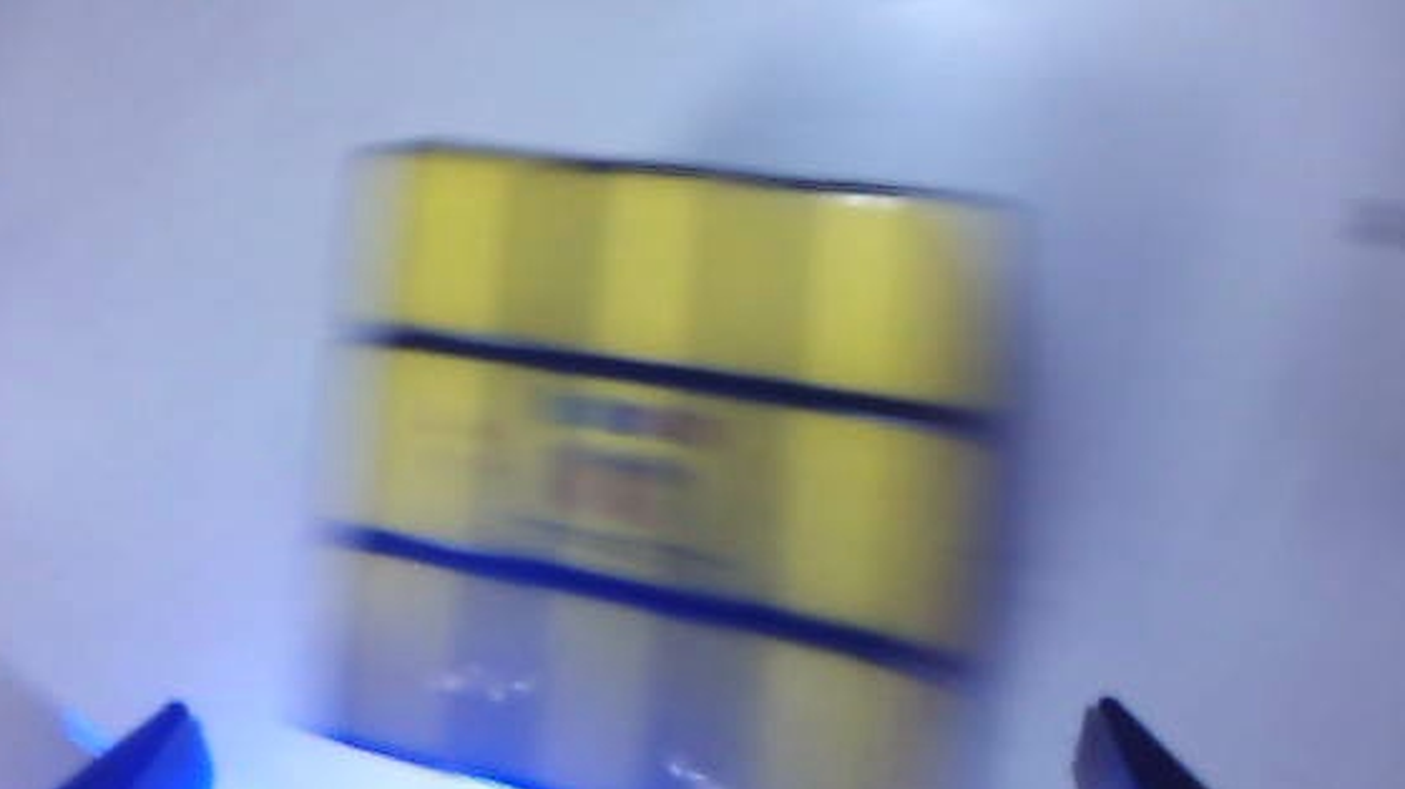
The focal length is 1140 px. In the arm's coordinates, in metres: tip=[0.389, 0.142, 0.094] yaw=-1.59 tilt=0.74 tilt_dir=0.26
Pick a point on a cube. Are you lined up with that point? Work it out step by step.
Cube: pixel (662, 508)
Where the gripper would land, going straight down: (665, 705)
Error right in the image ≈ 0.000 m
Error up in the image ≈ 0.017 m
Image right, in the arm's axes = (cos(yaw), sin(yaw)) = (cos(-1.59), sin(-1.59)) = (-0.019, -1.000)
Image up, in the arm's axes = (-sin(yaw), cos(yaw)) = (1.000, -0.019)
Move = error right · image right + error up · image up = 0.000 · (-0.019, -1.000) + 0.017 · (1.000, -0.019) = (0.017, 0.000) m
Goal = tip + move = (0.389, 0.142) + (0.017, 0.000) = (0.406, 0.142) m
Length of the move = √(0.017² + 0.000²) = 0.017 m
Lined up (within 0.02 m)? 0.017 < 0.02, so yes
